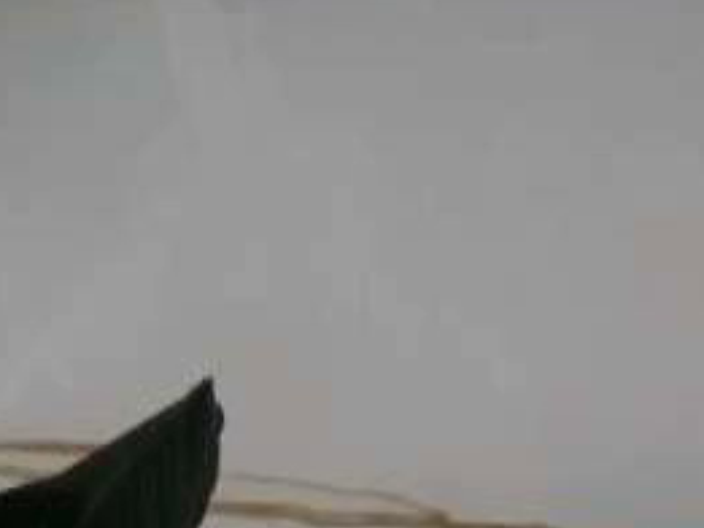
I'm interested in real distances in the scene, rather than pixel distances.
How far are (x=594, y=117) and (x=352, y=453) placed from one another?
15.6 cm

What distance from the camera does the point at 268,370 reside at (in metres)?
0.323

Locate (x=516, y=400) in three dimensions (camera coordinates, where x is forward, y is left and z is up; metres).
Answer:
(0.275, -0.052, -0.032)

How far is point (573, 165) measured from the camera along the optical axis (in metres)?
0.345

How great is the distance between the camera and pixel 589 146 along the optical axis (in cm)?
34.8

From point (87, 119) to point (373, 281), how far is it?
8.99 inches

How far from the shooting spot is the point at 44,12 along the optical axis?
62.5 centimetres

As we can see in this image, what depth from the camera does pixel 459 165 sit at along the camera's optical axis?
0.368 meters

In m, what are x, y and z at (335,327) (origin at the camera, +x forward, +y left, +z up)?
(0.326, 0.005, -0.017)

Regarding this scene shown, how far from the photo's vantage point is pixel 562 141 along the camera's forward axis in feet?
1.173

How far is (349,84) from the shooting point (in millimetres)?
441

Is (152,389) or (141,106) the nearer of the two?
(152,389)

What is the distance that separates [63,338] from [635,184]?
23.3 centimetres

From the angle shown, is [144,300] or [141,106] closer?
[144,300]

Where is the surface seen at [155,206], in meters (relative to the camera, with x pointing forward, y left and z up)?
(0.421, 0.087, 0.019)

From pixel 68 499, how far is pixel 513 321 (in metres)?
0.221

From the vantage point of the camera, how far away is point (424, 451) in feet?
0.899

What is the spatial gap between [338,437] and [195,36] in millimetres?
290

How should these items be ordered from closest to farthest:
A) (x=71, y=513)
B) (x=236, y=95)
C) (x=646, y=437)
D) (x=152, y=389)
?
1. (x=71, y=513)
2. (x=646, y=437)
3. (x=152, y=389)
4. (x=236, y=95)

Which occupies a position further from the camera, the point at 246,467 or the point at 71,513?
the point at 246,467

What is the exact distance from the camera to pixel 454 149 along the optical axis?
1.239 feet

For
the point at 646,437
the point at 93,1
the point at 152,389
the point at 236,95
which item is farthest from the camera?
the point at 93,1

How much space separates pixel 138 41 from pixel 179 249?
0.619ft
